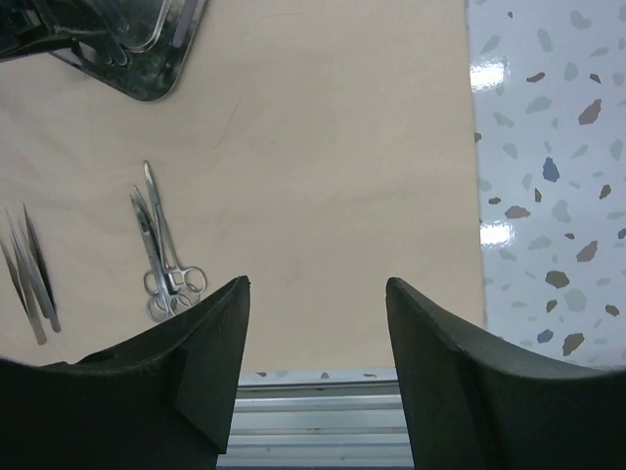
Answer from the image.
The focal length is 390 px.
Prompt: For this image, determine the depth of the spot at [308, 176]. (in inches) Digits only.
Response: 13.9

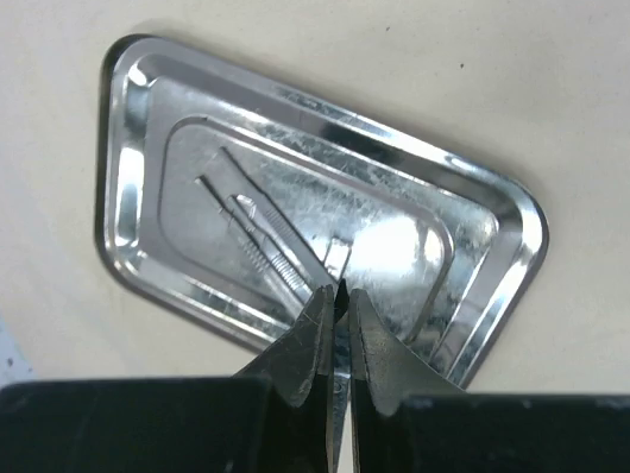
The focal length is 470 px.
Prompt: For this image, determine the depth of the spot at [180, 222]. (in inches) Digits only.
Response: 11.4

